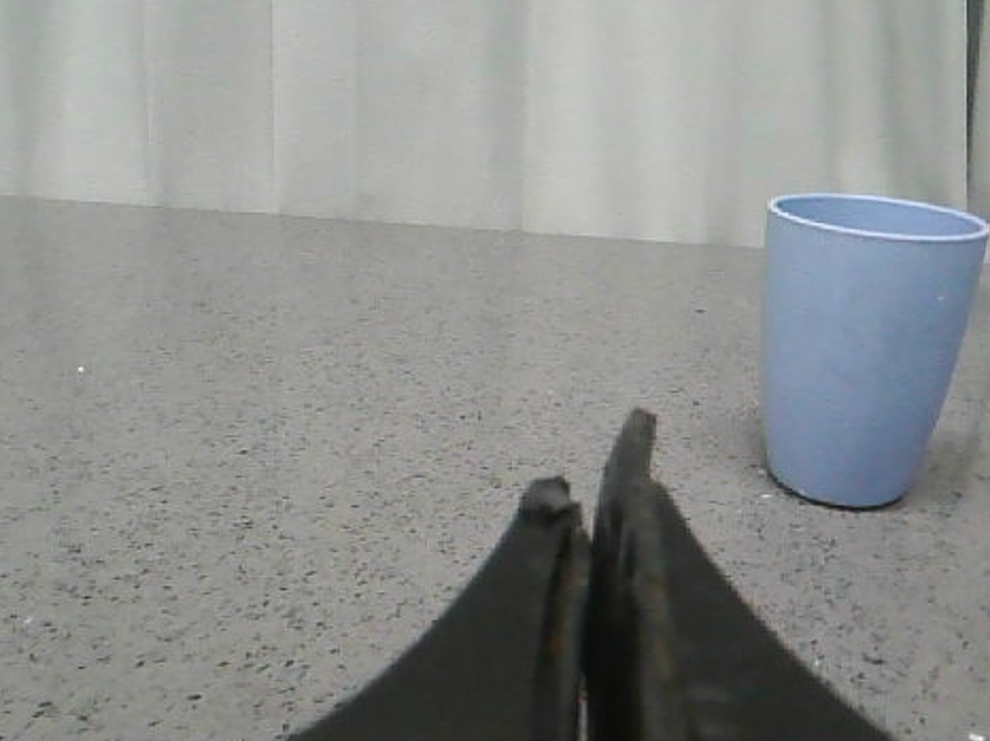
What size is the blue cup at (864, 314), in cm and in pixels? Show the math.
Real size ≈ 12.3 cm
Endpoints: (836, 505), (882, 198)
Size in pixels = √((882 − 836)² + (505 − 198)²) = 310 px
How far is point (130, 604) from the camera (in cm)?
29.8
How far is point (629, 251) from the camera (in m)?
0.77
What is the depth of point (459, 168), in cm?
78.5
